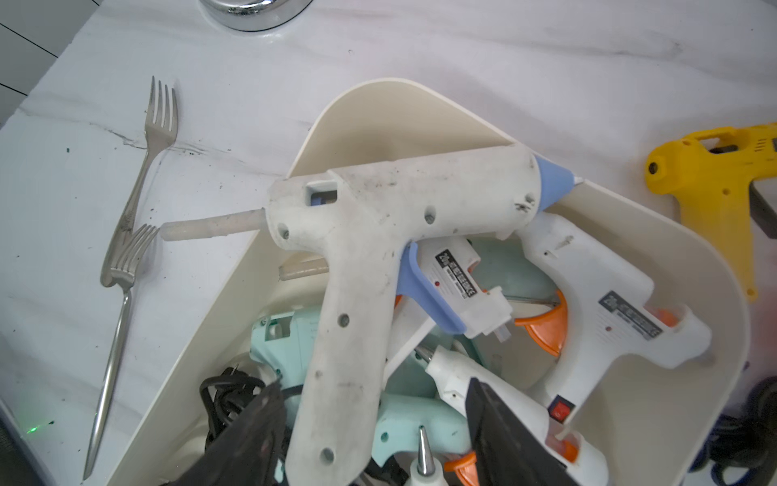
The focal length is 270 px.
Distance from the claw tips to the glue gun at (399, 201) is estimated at 7.2 cm.
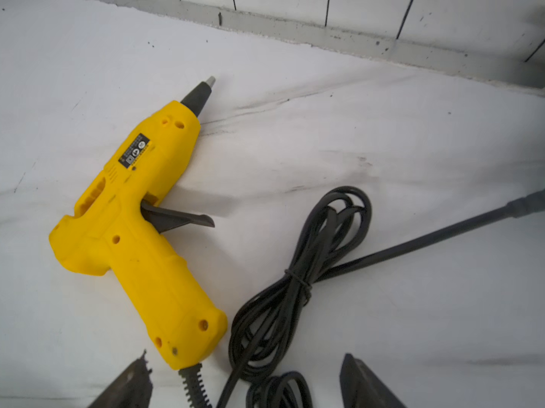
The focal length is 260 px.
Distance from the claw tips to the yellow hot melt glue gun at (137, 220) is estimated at 9.1 cm.
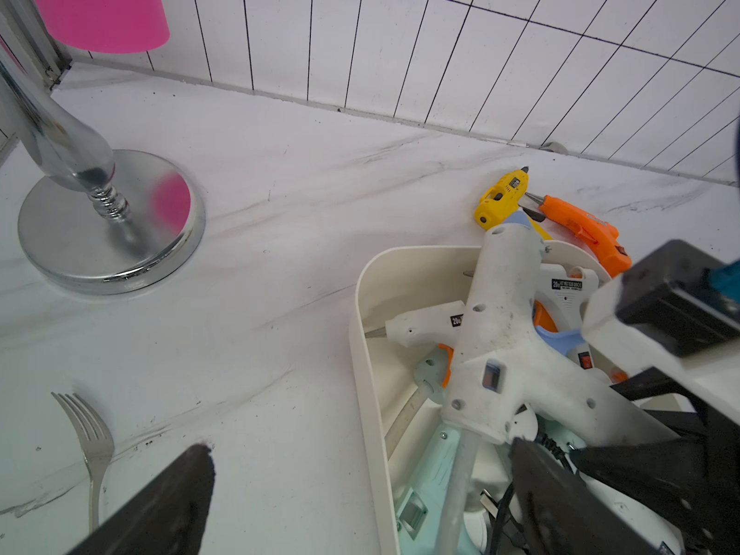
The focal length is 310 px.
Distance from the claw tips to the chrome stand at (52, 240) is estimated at 31.9 cm.
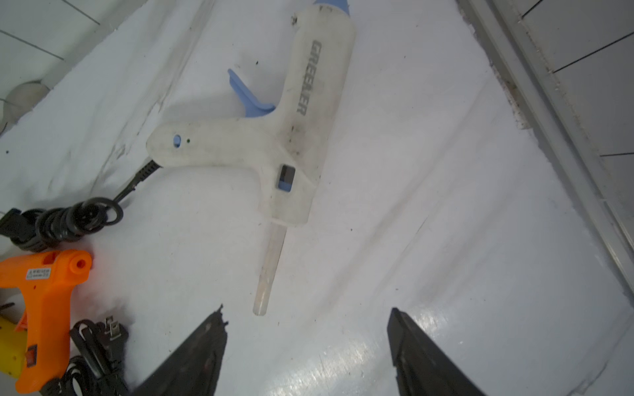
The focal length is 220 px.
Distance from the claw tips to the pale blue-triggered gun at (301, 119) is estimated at 11.2 cm.
